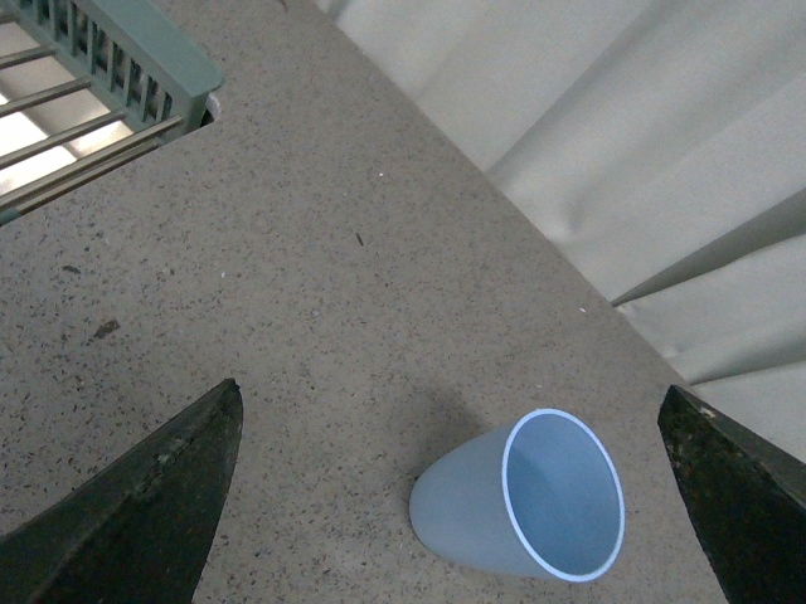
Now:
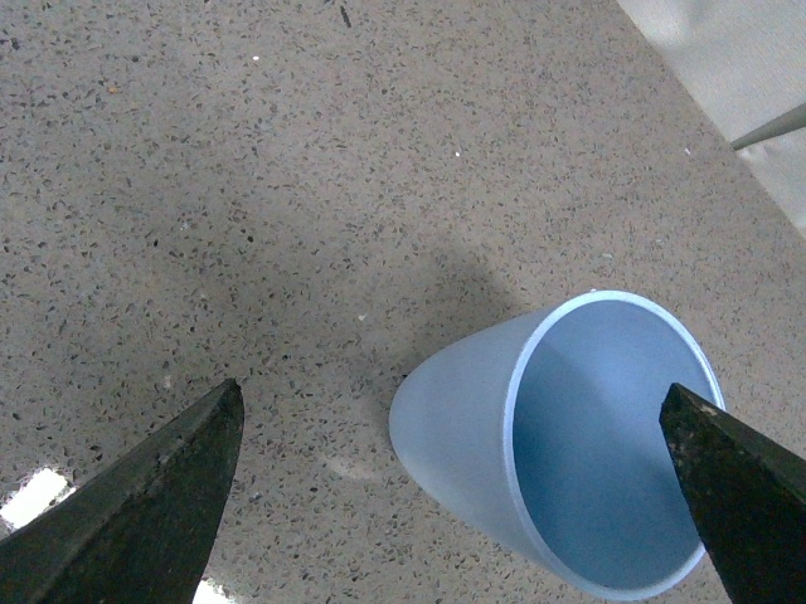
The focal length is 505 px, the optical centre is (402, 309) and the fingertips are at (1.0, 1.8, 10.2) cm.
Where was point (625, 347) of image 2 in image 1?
[559, 449]
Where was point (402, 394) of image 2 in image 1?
[417, 490]
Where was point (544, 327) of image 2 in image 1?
[513, 432]
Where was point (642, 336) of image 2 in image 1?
[572, 440]
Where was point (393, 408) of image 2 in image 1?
[412, 500]
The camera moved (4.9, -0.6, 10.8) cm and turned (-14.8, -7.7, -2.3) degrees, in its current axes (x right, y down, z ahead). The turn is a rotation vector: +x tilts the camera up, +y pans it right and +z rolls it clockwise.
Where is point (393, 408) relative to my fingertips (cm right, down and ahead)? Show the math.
Match in image 1: (412, 500)
Lens distortion: small
Corrected for the turn = (412, 500) rotated by (14.8, 7.7, 2.3) degrees = (473, 364)
Shift in x = 473 - 393 = 80 px
Pixels from centre = 473 - 402 = 71 px
Depth = (focal length · move right - pixels from centre · move ahead) / shift = (505 · 4.9 - 71 · 10.8) / 80 = (2474.5 - 766.8) / 80 = 1707.7 / 80 = 21.3 cm
Right of the camera = (x - centre x) · depth / focal length = (393 - 402) · 21.3 / 505 = -0.4 cm
Down from the camera = (y - centre y) · depth / focal length = (408 - 309) · 21.3 / 505 = 4.2 cm
From the fingertips = (right, down, depth) - fingertips = (-0.4, 4.2, 21.3) - (1.0, 1.8, 10.2) = (-1.4, 2.4, 11.1) cm
Is that point where the fingertips would close? no
